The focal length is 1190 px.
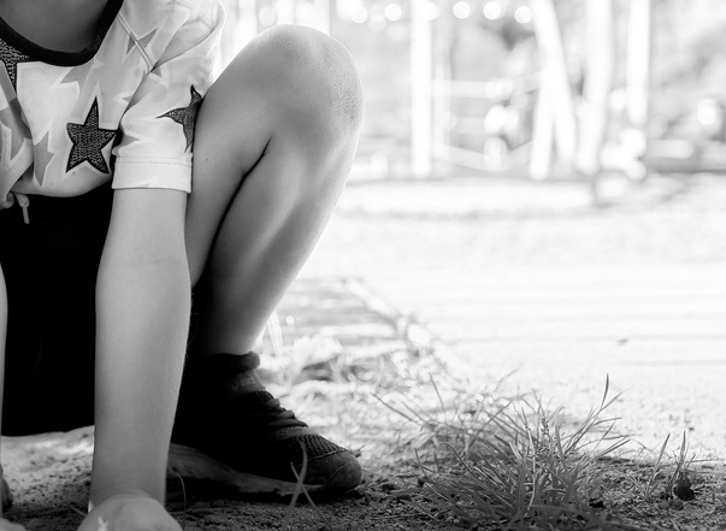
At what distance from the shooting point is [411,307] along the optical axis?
3206 millimetres

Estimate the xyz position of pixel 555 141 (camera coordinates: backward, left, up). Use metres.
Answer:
(-9.58, -1.58, 1.02)

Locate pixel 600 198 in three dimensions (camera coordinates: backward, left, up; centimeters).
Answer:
(-682, -138, 40)

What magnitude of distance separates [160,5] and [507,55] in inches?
612

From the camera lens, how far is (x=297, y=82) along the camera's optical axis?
151cm

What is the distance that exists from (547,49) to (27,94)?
656 cm

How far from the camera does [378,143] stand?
14223mm

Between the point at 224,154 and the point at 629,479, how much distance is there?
2.09 ft

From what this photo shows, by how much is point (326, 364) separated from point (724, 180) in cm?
694

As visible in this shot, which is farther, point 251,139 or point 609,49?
point 609,49

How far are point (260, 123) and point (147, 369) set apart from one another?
362mm

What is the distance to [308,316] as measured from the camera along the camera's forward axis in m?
2.97

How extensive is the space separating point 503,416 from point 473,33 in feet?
61.8

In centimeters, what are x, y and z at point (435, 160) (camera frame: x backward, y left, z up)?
(-903, -56, 81)

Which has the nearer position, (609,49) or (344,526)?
(344,526)

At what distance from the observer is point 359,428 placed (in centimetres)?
191

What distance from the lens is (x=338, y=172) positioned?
161 cm

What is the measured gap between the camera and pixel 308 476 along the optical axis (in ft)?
4.87

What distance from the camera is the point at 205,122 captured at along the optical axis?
4.90ft

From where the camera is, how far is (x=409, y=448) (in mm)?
1715
